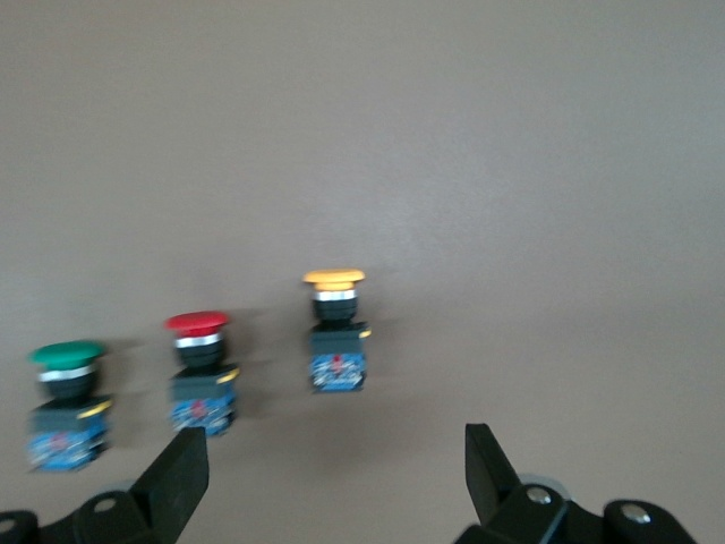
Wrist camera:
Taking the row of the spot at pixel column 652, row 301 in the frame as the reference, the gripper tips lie below it.
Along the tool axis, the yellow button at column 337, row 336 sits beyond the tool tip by 12.5 cm.
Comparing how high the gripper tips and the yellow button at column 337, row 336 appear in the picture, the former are lower.
